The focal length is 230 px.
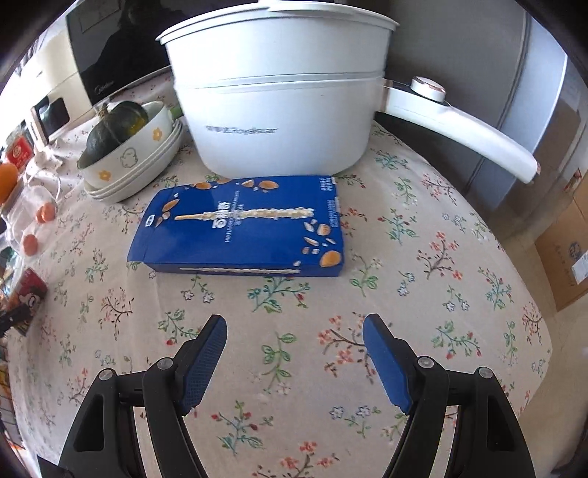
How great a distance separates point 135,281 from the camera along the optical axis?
0.176m

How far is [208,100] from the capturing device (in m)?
0.138

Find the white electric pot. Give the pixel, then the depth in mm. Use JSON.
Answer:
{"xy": [279, 103], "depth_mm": 136}

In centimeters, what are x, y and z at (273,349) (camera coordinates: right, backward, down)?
(-1.5, -14.8, 6.3)

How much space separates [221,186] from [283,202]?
6.2cm

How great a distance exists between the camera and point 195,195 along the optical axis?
0.188 m

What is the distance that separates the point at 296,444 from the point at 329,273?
127 mm

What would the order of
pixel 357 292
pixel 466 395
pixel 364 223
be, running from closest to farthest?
pixel 466 395 → pixel 357 292 → pixel 364 223

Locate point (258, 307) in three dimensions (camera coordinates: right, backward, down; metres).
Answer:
(-0.027, -0.164, 0.036)

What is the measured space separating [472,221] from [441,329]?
0.470ft

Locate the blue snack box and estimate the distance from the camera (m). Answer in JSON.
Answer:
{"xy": [243, 230], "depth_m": 0.168}

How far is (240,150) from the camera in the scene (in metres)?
0.177

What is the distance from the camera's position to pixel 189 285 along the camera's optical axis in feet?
0.569

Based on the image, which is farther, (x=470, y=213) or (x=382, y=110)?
(x=470, y=213)

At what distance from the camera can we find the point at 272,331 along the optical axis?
155mm

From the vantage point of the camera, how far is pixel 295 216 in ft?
0.568

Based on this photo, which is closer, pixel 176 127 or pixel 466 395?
pixel 466 395

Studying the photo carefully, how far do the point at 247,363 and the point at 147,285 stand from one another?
0.116 meters

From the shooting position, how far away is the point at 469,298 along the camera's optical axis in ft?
0.520
